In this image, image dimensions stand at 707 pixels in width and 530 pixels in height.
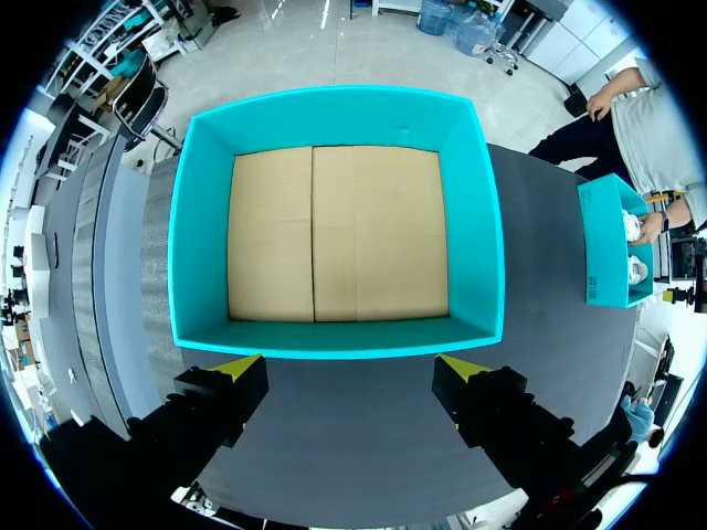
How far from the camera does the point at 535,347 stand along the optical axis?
0.35 metres

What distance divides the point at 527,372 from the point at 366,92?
565 mm

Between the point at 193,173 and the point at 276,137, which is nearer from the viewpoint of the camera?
the point at 193,173

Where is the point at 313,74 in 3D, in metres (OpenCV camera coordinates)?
(-0.176, -0.901, 0.779)

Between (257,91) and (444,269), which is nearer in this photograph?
(444,269)

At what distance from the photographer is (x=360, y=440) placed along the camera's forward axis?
346 millimetres

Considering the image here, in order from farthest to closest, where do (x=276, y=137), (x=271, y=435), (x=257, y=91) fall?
(x=257, y=91) → (x=271, y=435) → (x=276, y=137)

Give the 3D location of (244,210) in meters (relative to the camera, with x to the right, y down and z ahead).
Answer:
(-0.174, -0.098, 0.343)

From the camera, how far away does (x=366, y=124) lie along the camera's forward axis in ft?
0.94

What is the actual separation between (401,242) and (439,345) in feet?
0.58

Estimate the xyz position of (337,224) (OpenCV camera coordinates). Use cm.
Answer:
(-2.1, -6.9, 34.5)

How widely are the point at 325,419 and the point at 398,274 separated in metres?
0.28

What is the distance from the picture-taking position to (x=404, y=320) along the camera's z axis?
13.30 inches

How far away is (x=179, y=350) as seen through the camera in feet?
1.14

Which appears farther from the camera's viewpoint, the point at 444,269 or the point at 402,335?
the point at 444,269

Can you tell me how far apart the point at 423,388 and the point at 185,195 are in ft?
1.50

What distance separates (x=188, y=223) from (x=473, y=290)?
1.217 feet

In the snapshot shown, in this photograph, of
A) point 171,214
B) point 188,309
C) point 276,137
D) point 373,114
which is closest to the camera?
point 171,214

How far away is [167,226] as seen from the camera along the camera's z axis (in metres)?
0.35

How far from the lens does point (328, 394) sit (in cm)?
34.6

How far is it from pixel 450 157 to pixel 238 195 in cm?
34.5

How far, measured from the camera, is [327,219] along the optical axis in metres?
0.34

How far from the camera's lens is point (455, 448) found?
347 mm
